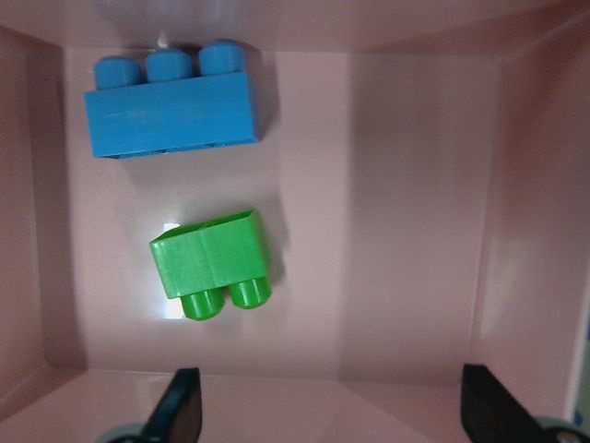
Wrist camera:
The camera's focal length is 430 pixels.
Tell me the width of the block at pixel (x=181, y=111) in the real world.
I'd put it at 5.7 centimeters.
